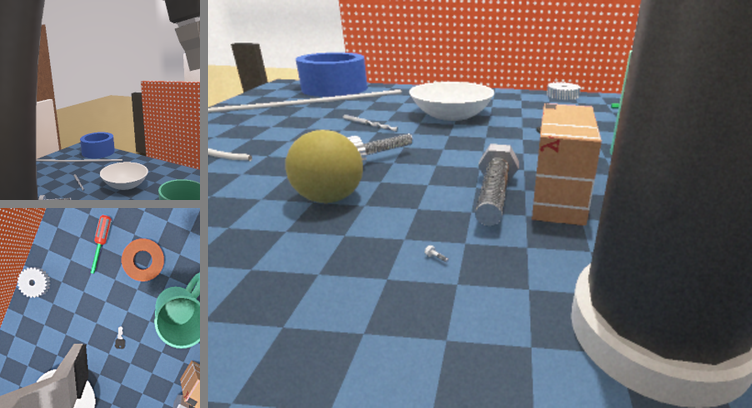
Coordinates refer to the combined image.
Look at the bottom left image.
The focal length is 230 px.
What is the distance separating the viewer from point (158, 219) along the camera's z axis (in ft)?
1.20

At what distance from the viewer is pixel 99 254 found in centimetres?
40.4

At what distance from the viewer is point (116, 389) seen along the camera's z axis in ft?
1.47

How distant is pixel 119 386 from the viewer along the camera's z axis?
44.5cm

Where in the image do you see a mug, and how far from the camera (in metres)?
[182, 314], 0.385 metres

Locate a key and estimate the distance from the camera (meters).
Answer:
[120, 339], 0.422 meters

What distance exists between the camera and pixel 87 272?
41.6 cm

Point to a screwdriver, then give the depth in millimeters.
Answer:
[101, 236], 378 millimeters

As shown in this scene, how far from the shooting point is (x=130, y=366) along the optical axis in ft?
1.42

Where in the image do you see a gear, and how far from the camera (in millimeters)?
(29, 284), 432 millimeters

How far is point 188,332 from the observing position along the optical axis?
1.107 feet
